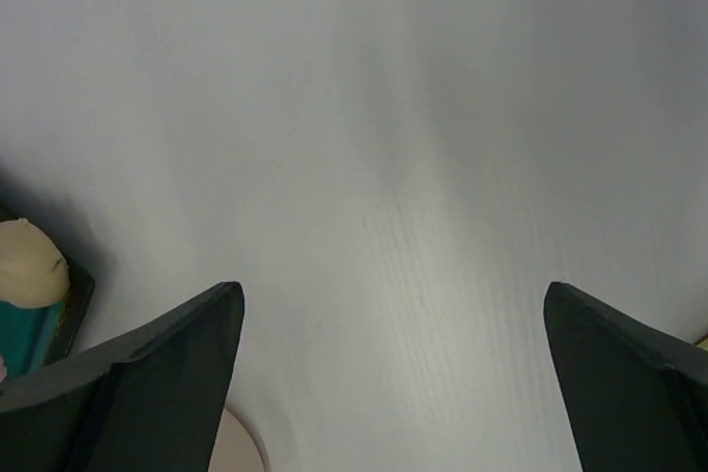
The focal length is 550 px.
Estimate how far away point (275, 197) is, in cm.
30.7
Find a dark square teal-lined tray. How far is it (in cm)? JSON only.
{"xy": [34, 338], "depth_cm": 39.1}
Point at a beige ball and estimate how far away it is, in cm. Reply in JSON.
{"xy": [21, 267], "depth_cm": 33.3}
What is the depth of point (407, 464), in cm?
31.1
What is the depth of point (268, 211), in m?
0.310
